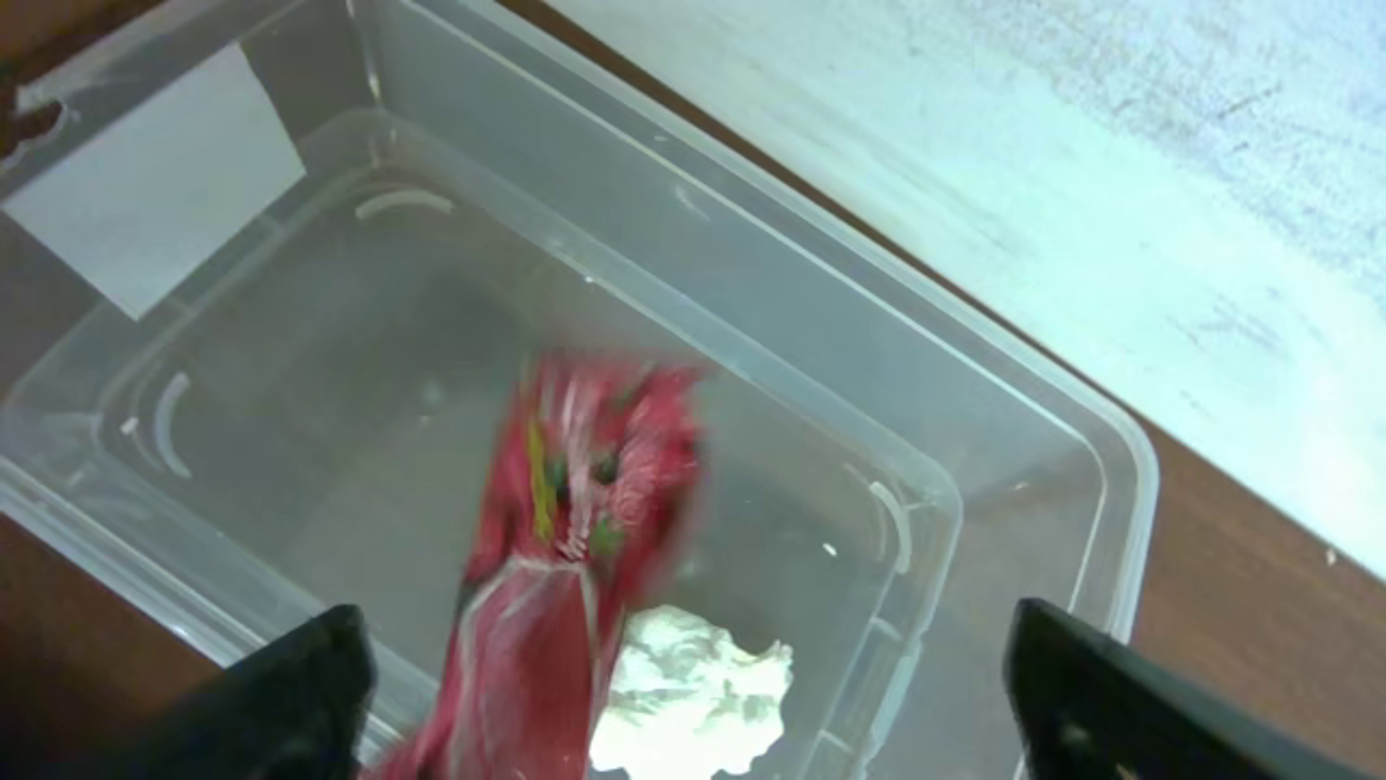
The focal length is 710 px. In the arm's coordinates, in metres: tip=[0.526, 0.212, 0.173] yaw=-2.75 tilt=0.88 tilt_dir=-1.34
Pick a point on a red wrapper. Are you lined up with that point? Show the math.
Red wrapper: at (598, 464)
Spot straight below the gripper: (597, 674)
Error right in the image ≈ -0.006 m
Error up in the image ≈ 0.073 m
Image right, in the arm's axes = (cos(yaw), sin(yaw)) = (cos(-2.75), sin(-2.75)) = (-0.924, -0.382)
Image up, in the arm's axes = (-sin(yaw), cos(yaw)) = (0.382, -0.924)
Move = error right · image right + error up · image up = -0.006 · (-0.924, -0.382) + 0.073 · (0.382, -0.924) = (0.033, -0.065) m
Target = tip + move = (0.526, 0.212) + (0.033, -0.065) = (0.559, 0.147) m
Distance to move = √(0.033² + (-0.065)²) = 0.073 m
Lined up (within 0.02 m)? 0.073 ≥ 0.02, so no
